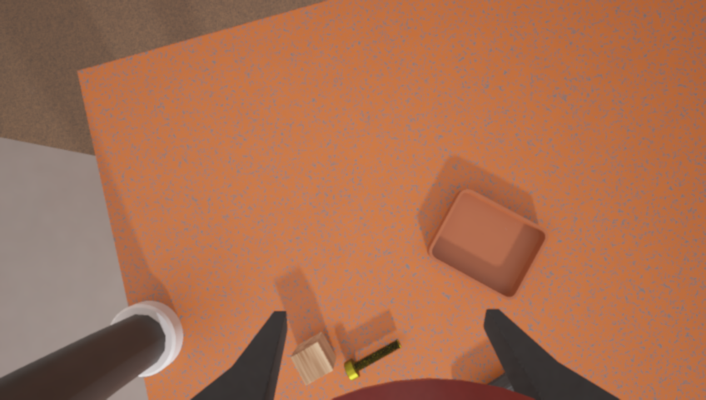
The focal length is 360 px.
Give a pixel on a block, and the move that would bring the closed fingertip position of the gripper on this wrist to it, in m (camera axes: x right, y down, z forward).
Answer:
[314, 358], offset (-0.059, 0.137, 0.271)

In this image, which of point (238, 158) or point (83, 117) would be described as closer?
point (238, 158)

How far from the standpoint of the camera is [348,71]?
458 mm

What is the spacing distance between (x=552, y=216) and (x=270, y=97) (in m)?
0.387

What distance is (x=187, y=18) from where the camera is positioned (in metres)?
1.224

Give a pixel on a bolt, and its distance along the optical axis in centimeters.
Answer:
(369, 359), 43.1 centimeters

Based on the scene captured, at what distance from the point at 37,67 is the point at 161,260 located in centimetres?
129.0

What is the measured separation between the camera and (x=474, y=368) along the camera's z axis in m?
0.438

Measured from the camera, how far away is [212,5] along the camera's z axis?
1.220 metres

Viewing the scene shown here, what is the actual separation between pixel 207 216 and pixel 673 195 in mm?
578

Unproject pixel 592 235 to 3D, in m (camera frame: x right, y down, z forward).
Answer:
(0.292, 0.043, 0.434)

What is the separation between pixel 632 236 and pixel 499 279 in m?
0.167

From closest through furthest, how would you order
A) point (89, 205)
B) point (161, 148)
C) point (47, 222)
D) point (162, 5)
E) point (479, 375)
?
1. point (479, 375)
2. point (161, 148)
3. point (47, 222)
4. point (89, 205)
5. point (162, 5)

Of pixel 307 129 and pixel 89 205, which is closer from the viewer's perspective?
pixel 307 129

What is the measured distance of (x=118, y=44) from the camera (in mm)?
1237

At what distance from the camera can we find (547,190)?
0.439m

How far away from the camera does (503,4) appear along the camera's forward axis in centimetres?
44.9

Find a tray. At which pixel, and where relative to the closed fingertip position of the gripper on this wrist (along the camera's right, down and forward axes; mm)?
[487, 243], offset (152, 6, 295)

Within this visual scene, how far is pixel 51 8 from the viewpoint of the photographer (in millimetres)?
1256

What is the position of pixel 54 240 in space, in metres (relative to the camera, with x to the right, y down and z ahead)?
(-0.587, 0.079, 0.699)
